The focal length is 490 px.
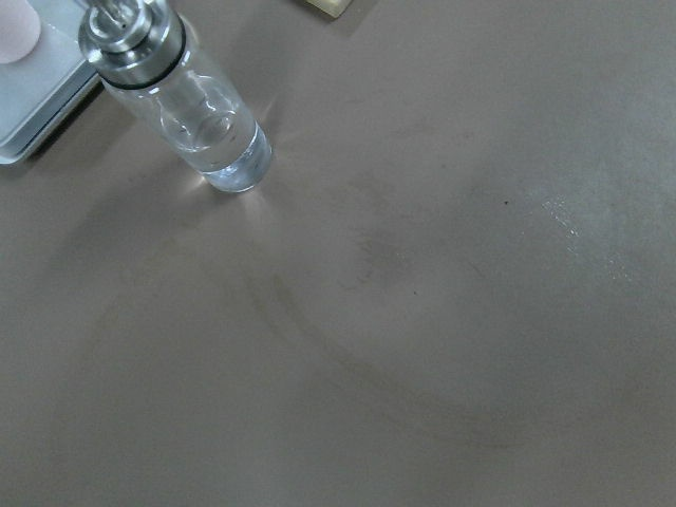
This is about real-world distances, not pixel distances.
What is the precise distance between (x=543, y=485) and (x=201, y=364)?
255 millimetres

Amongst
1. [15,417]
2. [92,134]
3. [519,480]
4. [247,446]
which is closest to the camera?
[519,480]

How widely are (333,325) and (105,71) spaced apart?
220 mm

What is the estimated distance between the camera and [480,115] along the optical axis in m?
0.381

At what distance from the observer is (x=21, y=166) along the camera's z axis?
1.424ft

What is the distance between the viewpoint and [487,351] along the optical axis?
345mm

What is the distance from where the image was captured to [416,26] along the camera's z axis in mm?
404

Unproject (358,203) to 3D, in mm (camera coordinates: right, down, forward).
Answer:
(15, -38, 381)

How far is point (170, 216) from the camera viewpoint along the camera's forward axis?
1.320 ft

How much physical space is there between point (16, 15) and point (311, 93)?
0.780 feet

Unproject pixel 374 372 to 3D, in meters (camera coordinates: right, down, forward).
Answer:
(0.025, 0.087, 0.353)

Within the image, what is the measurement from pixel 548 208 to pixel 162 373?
0.316 meters

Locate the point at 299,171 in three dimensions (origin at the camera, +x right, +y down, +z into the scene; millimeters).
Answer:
(-32, -65, 394)

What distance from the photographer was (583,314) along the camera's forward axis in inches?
13.39

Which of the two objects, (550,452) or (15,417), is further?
(15,417)

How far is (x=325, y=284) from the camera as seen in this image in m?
0.372

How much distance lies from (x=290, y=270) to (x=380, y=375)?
10.4 centimetres

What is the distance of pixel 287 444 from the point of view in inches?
13.85

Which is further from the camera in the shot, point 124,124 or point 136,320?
point 124,124

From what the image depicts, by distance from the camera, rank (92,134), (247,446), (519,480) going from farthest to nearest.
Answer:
(92,134) > (247,446) > (519,480)

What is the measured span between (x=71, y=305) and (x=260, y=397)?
17.7 centimetres

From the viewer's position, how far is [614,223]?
1.147 ft

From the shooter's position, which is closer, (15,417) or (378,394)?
(378,394)
